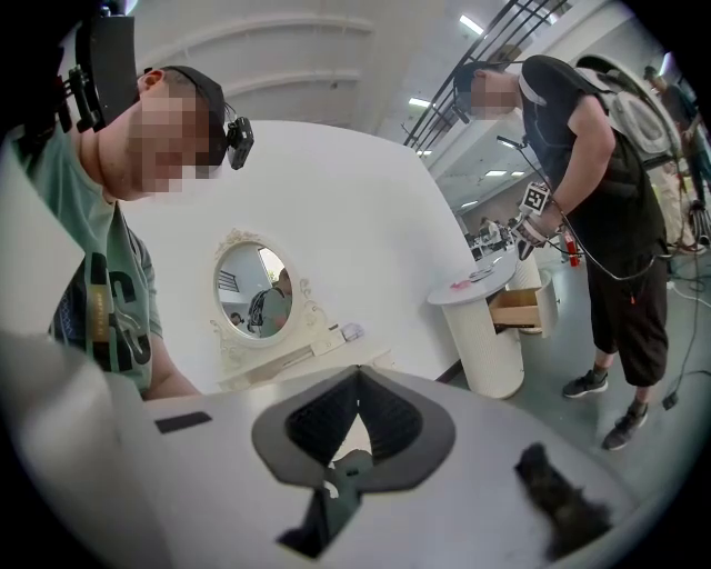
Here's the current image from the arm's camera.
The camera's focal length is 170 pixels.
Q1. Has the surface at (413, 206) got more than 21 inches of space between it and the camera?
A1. yes

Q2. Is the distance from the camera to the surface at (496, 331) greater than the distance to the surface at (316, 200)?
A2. no

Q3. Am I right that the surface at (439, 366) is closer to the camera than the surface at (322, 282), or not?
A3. no

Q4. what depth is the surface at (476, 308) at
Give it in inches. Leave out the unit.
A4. 28.7

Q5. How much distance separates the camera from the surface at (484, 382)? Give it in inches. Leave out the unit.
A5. 31.4

